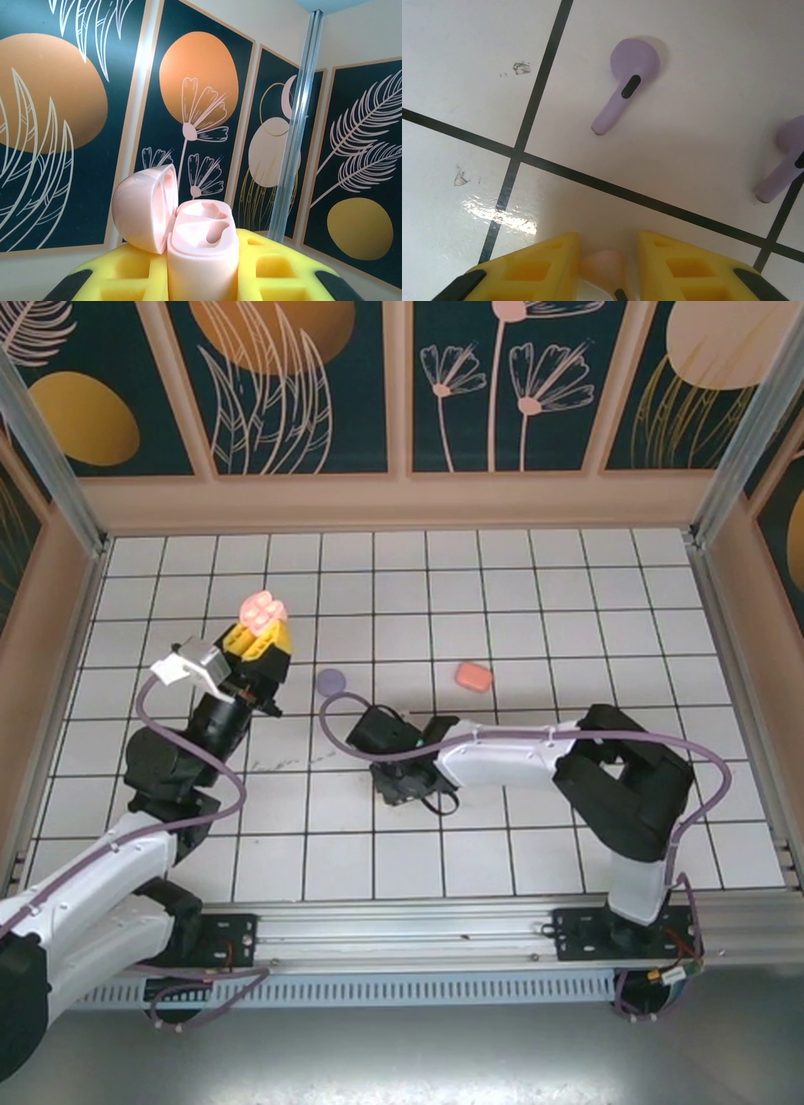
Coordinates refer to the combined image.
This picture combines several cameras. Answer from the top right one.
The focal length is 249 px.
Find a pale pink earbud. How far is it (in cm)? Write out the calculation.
Location: (602, 265)
Endpoints: (588, 282), (626, 273)
Span in the image = sqrt((626 - 588)^2 + (282 - 273)^2) = 39 px
Actual span ≈ 1.5 cm
Depth = focal length * actual span / span in the image = 249 * 1.5 / 39 = 9.6 cm
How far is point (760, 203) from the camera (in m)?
0.090
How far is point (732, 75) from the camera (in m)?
0.086
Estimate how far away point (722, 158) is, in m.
0.089
